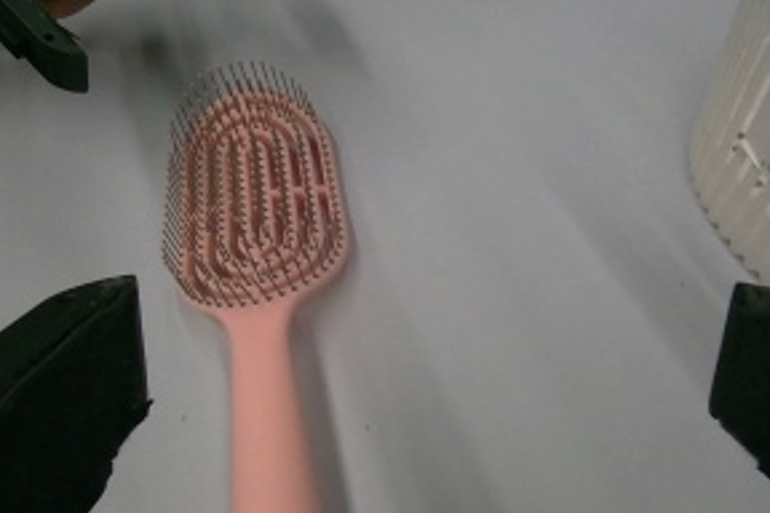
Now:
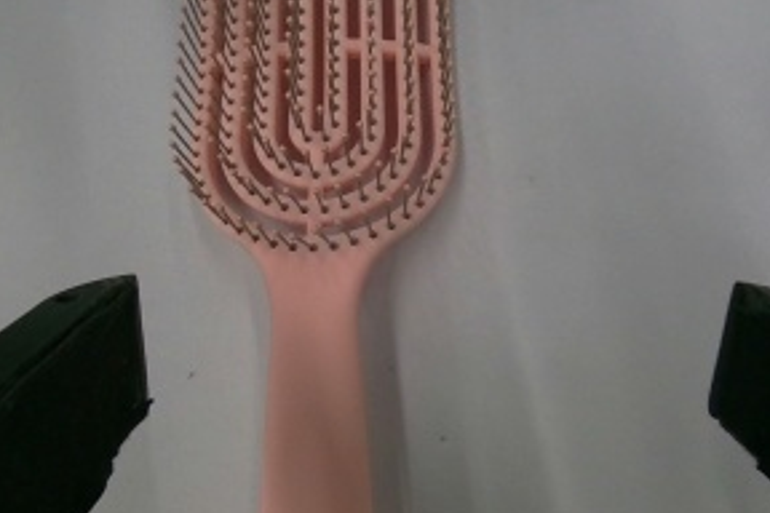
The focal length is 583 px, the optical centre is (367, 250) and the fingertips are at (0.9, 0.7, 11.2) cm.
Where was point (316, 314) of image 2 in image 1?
[261, 343]
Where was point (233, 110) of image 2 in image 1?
[203, 242]
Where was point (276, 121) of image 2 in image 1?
[230, 242]
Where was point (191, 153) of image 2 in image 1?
[177, 263]
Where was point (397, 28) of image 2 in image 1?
[301, 179]
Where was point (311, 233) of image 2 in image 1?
[254, 295]
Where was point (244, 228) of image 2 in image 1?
[211, 301]
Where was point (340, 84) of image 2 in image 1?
[268, 214]
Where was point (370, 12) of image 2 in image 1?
[284, 173]
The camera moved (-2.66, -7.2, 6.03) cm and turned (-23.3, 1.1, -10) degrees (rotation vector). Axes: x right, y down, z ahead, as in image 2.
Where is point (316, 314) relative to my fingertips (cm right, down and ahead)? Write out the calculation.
Same point in image 1: (261, 343)
Lens distortion: small
Without the rotation = (261, 343) rotated by (23.3, -1.1, 10) degrees = (253, 81)
Parallax in y = 81 - 314 = -233 px
Pixels from centre = 81 - 250 = -169 px
Depth = (focal length · move down - pixels from centre · move ahead) / parallax = (583 · (-7.2) - (-169) · 6.03) / (-233) = (-4197.6 - (-1019.07)) / (-233) = -3178.53 / (-233) = 13.6 cm
Right of the camera = (x - centre x) · depth / focal length = (316 - 367) · 13.6 / 583 = -1.2 cm
Down from the camera = (y - centre y) · depth / focal length = (314 - 250) · 13.6 / 583 = 1.5 cm
From the fingertips = (right, down, depth) - fingertips = (-1.2, 1.5, 13.6) - (0.9, 0.7, 11.2) = (-2.1, 0.8, 2.4) cm
Between the fingers? no
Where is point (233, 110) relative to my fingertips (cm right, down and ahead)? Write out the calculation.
Same point in image 1: (203, 242)
Lens distortion: small
Without the rotation = (203, 242) rotated by (23.3, -1.1, 10) degrees = (199, -45)
Parallax in y = -45 - 110 = -155 px
Pixels from centre = -45 - 250 = -295 px
Depth = (focal length · move down - pixels from centre · move ahead) / parallax = (583 · (-7.2) - (-295) · 6.03) / (-155) = (-4197.6 - (-1778.85)) / (-155) = -2418.75 / (-155) = 15.6 cm
Right of the camera = (x - centre x) · depth / focal length = (233 - 367) · 15.6 / 583 = -3.6 cm
Down from the camera = (y - centre y) · depth / focal length = (110 - 250) · 15.6 / 583 = -3.7 cm
From the fingertips = (right, down, depth) - fingertips = (-3.6, -3.7, 15.6) - (0.9, 0.7, 11.2) = (-4.5, -4.4, 4.4) cm
Between the fingers? no
